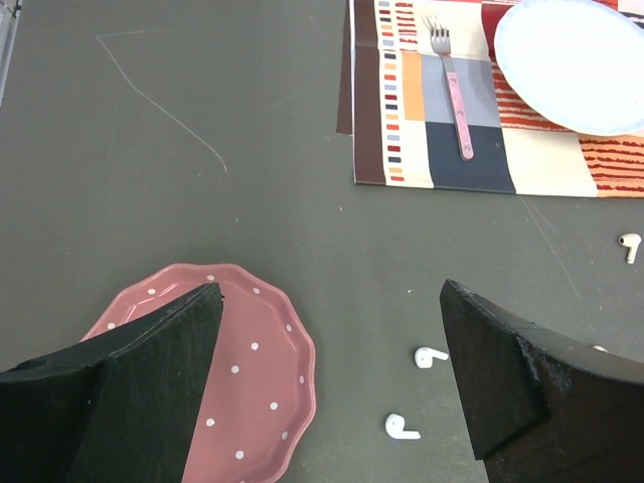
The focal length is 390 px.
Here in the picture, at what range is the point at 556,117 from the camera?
420mm

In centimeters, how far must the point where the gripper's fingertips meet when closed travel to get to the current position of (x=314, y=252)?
23.6

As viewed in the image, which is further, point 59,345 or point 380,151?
point 380,151

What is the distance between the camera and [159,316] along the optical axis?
106 millimetres

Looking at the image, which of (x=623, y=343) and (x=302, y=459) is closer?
(x=302, y=459)

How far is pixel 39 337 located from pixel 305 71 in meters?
0.382

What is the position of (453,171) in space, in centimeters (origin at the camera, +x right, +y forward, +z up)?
(13.8, 42.8, 7.7)

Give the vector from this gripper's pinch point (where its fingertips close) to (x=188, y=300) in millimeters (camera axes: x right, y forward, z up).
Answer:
(-43, -30, 1)

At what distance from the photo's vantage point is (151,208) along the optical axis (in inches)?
15.19

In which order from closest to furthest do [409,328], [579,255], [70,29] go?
[409,328] → [579,255] → [70,29]

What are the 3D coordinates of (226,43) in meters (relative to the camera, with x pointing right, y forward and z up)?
(-0.120, 0.468, 0.238)

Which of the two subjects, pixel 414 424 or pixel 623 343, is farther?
pixel 623 343

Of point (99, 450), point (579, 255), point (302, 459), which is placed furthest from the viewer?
point (579, 255)

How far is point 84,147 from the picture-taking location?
404 millimetres

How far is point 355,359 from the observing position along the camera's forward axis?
352 millimetres

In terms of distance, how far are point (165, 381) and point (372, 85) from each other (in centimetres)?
43.4

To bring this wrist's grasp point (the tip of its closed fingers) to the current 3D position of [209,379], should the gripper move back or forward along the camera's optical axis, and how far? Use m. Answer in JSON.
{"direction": "forward", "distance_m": 0.177}

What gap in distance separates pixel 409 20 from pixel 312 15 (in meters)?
0.124

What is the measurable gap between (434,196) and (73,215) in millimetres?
362

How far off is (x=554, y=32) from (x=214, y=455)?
0.595 meters

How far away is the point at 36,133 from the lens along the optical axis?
15.93 inches

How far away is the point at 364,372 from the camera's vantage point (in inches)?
13.73

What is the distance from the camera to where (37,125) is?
408 mm

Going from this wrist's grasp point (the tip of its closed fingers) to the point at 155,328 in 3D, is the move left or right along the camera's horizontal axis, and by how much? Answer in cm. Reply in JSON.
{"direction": "left", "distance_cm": 4.3}

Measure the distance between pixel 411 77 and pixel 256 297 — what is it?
1.047ft

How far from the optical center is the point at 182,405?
0.111 meters

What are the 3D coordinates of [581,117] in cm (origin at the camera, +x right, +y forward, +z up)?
(28.8, 44.0, 14.2)
